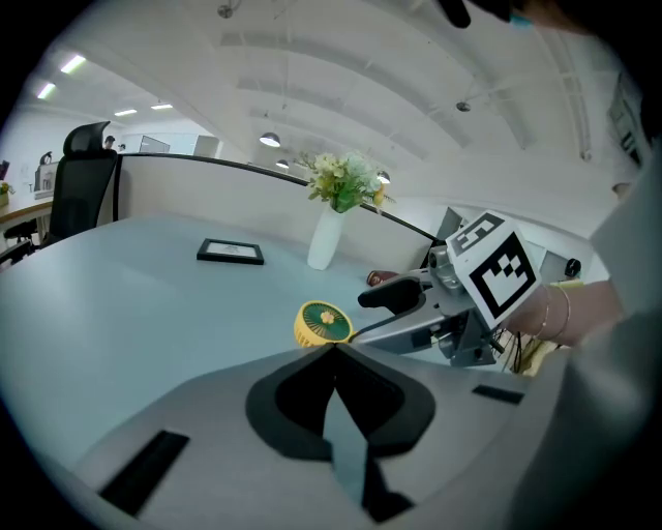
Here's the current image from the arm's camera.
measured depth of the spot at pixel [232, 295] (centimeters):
22.8
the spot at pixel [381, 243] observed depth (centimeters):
77.1
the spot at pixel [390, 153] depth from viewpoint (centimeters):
373.5
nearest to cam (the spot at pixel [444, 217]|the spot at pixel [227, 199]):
spot at pixel [227, 199]
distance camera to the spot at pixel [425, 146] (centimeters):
297.2
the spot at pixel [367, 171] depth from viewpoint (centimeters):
32.4
